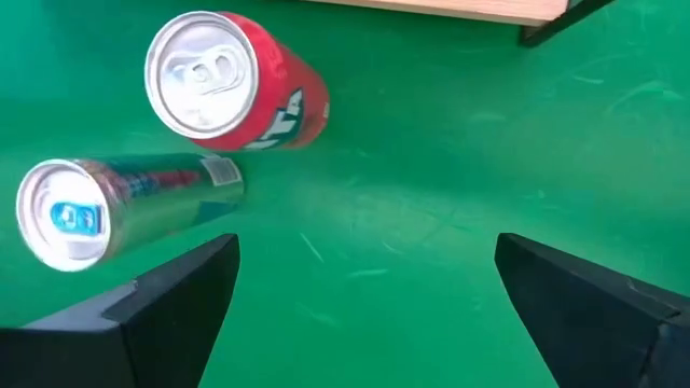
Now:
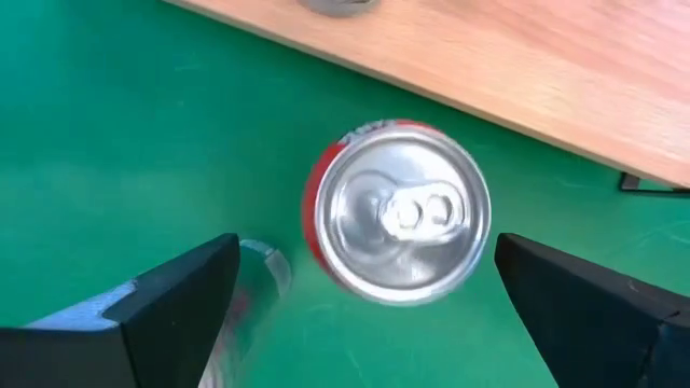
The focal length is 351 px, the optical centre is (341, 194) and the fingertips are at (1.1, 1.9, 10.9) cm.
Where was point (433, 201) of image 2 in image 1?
[220, 61]
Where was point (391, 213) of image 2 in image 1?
[189, 76]
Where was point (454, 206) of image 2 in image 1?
[230, 60]
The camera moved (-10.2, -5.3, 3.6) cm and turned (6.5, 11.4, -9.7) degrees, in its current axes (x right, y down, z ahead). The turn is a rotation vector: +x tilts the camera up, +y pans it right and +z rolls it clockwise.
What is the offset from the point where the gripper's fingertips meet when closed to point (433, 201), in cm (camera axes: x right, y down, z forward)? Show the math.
Match in image 1: (220, 61)
Lens distortion: small
Corrected for the turn = (220, 61) rotated by (-6.5, -11.4, 9.7) degrees = (165, 70)
Shift in x = 165 − 433 = -268 px
Pixels from centre = 165 − 341 = -176 px
Depth = (focal length × move right − pixels from centre × move ahead) ÷ shift = (351 × (-10.2) − (-176) × 3.6) ÷ (-268) = (-3580.2 − (-633.6)) ÷ (-268) = -2946.6 ÷ (-268) = 11.0 cm
Right of the camera = (x − centre x) × depth ÷ focal length = (433 − 341) × 11.0 ÷ 351 = 2.9 cm
Down from the camera = (y − centre y) × depth ÷ focal length = (201 − 194) × 11.0 ÷ 351 = 0.2 cm
From the fingertips = (right, down, depth) − fingertips = (2.9, 0.2, 11.0) − (1.1, 1.9, 10.9) = (1.8, -1.7, 0.1) cm
Between the fingers? maybe
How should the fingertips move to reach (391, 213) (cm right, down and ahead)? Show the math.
Match in image 1: (189, 76)
Lens distortion: small
Corrected for the turn = (189, 76) rotated by (-6.5, -11.4, 9.7) degrees = (127, 77)
Shift in x = 127 − 391 = -264 px
Pixels from centre = 127 − 341 = -214 px
Depth = (focal length × move right − pixels from centre × move ahead) ÷ shift = (351 × (-10.2) − (-214) × 3.6) ÷ (-264) = (-3580.2 − (-770.4)) ÷ (-264) = -2809.8 ÷ (-264) = 10.6 cm
Right of the camera = (x − centre x) × depth ÷ focal length = (391 − 341) × 10.6 ÷ 351 = 1.5 cm
Down from the camera = (y − centre y) × depth ÷ focal length = (213 − 194) × 10.6 ÷ 351 = 0.6 cm
From the fingertips = (right, down, depth) − fingertips = (1.5, 0.6, 10.6) − (1.1, 1.9, 10.9) = (0.4, -1.3, -0.3) cm
Between the fingers? maybe
